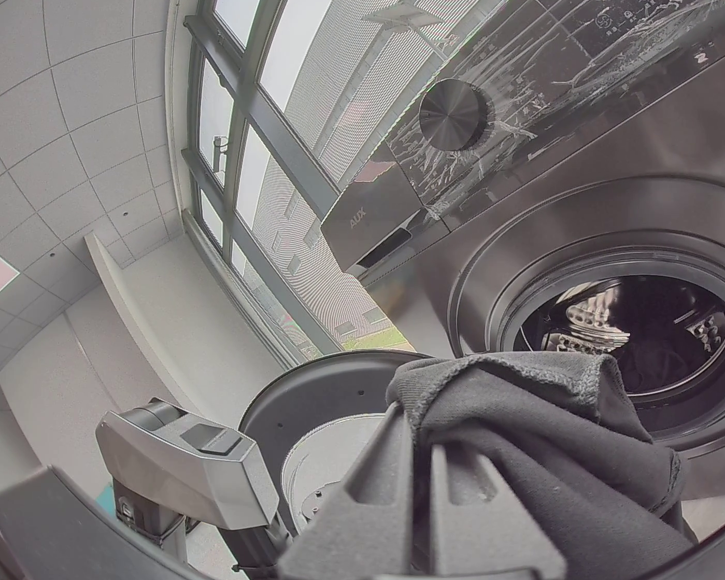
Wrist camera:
Seen from the camera, the open door at pixel column 322, row 391 lies at a depth of 356 millimetres.
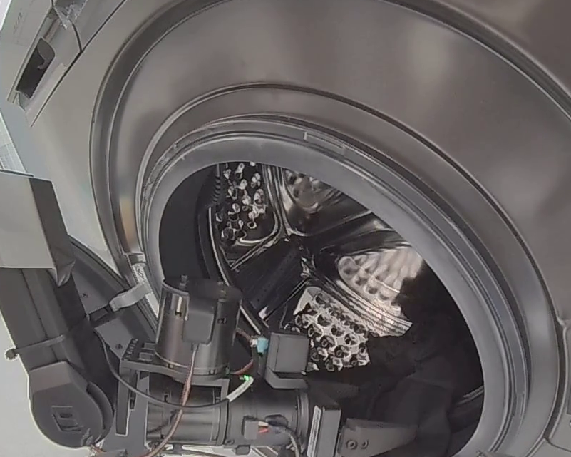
Seen from the camera, the spot at pixel column 539, row 406 lies at a depth of 154 millimetres.
